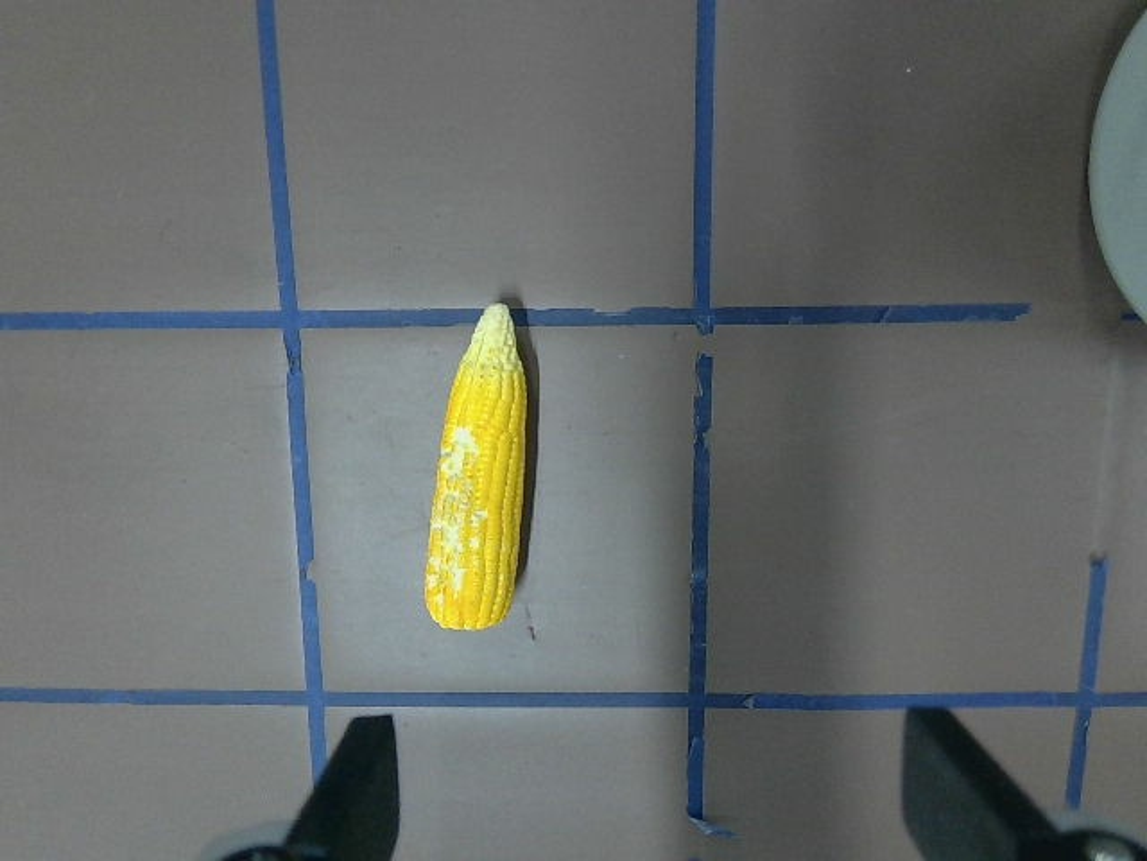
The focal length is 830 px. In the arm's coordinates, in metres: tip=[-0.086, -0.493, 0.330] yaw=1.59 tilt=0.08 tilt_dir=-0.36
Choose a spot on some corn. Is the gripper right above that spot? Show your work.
Corn: pixel (475, 512)
Spot straight below the gripper: (615, 431)
Gap right in the picture ~ -0.078 m
Gap up in the picture ~ -0.040 m
Picture right, in the arm's axes = (cos(yaw), sin(yaw)) = (cos(1.59), sin(1.59)) = (-0.019, 1.000)
Picture up, in the arm's axes = (-sin(yaw), cos(yaw)) = (-1.000, -0.019)
Move = gap right * picture right + gap up * picture up = -0.078 * (-0.019, 1.000) + (-0.040) * (-1.000, -0.019) = (0.041, -0.077) m
New position = tip + move = (-0.086, -0.493) + (0.041, -0.077) = (-0.045, -0.570) m
Distance to move = sqrt(0.041**2 + (-0.077)**2) = 0.087 m
Lined up (within 0.02 m)? 0.087 >= 0.02, so no
